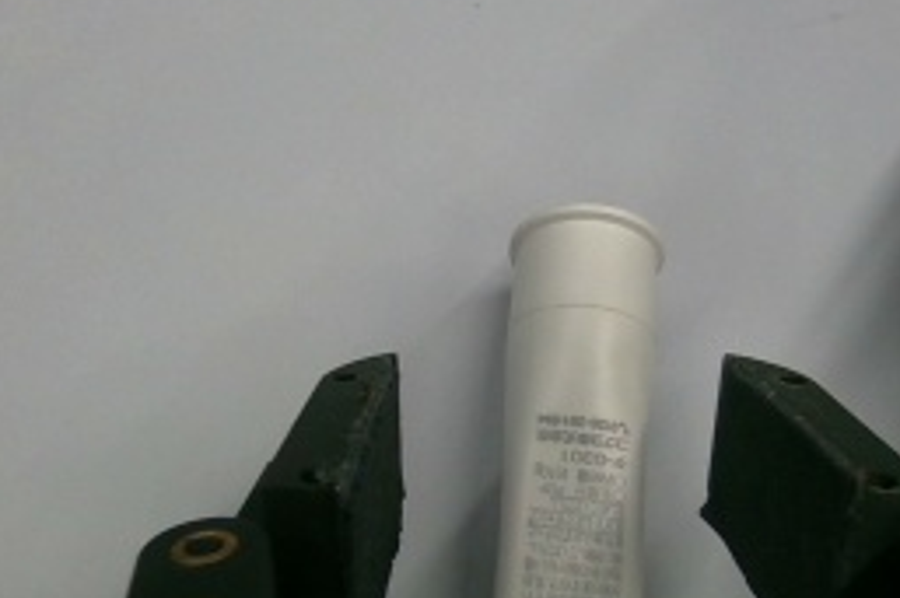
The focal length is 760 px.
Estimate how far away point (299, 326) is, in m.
0.143
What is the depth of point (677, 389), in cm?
13.9
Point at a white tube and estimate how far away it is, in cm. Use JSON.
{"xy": [576, 508], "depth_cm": 10.6}
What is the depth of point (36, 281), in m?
0.147
